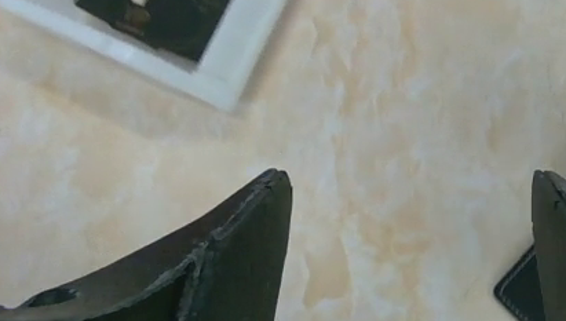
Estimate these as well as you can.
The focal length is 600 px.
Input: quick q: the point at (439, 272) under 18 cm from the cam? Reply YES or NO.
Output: NO
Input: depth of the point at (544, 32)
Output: approximately 31.6 cm
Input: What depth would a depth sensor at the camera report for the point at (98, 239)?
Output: approximately 41.9 cm
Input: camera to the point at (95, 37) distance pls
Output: approximately 34.7 cm
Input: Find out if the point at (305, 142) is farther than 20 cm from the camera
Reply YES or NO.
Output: YES
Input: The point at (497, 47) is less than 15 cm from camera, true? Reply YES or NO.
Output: NO
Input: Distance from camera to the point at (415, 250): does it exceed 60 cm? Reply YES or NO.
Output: NO
